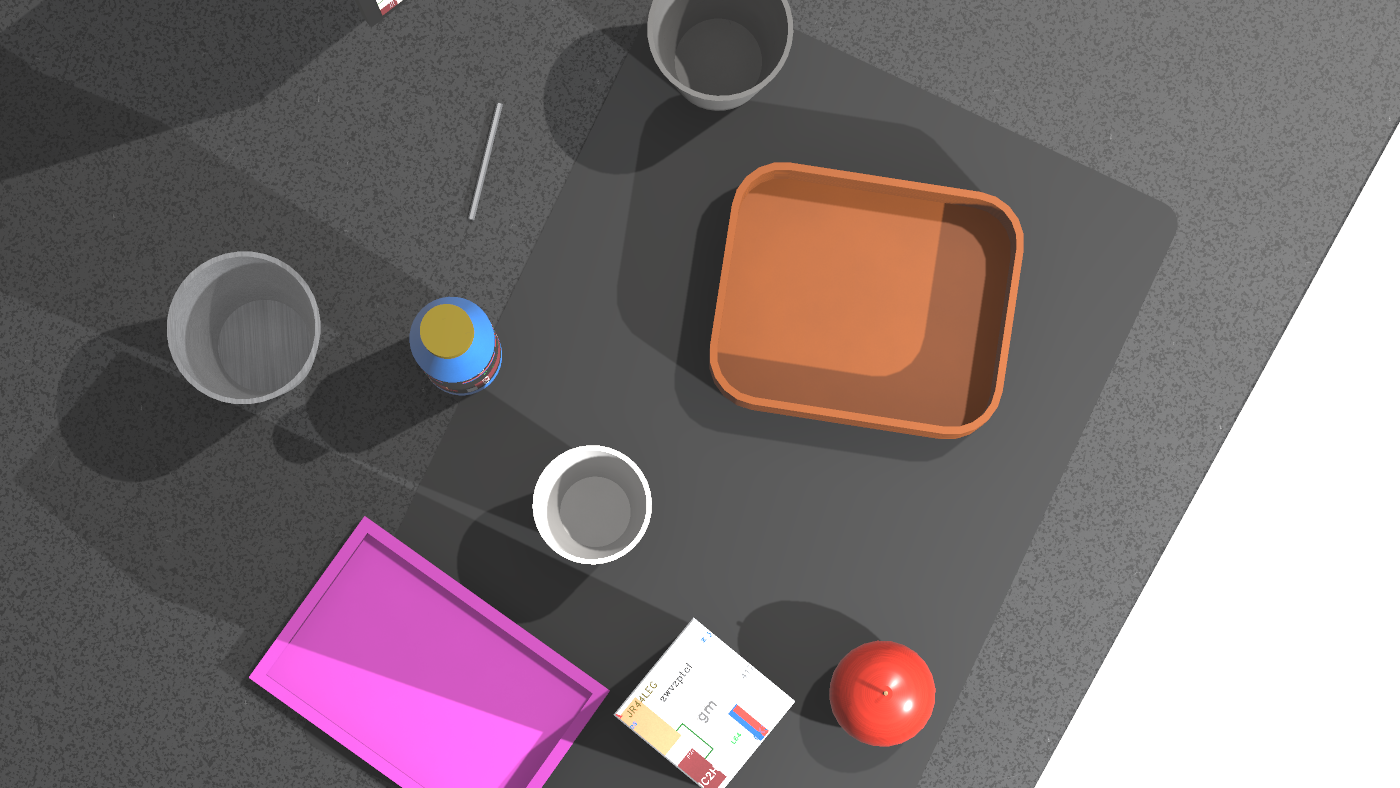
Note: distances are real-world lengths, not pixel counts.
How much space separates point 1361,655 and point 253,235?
1183 mm

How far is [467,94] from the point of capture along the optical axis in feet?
7.359

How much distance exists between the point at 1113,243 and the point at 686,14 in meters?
0.293

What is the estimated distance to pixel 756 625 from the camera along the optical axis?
2.216m

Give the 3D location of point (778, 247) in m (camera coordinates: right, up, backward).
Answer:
(0.047, 0.089, -2.233)

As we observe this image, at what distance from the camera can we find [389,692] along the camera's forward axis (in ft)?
7.247

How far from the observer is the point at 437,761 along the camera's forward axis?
2.205 metres

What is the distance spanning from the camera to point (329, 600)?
2213mm

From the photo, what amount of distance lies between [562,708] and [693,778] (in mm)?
198

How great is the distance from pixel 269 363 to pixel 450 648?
0.668 ft

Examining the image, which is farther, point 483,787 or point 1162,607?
point 1162,607

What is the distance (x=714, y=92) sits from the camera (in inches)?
88.16

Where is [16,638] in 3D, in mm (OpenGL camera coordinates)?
(-410, -147, -2214)

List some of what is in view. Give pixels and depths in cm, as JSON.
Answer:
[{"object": "cup", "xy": [592, 504], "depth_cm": 221.8}]

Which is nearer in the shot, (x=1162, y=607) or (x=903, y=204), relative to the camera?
(x=903, y=204)

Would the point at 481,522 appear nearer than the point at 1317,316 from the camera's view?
Yes

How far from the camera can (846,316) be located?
7.314ft

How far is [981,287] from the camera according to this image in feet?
7.320
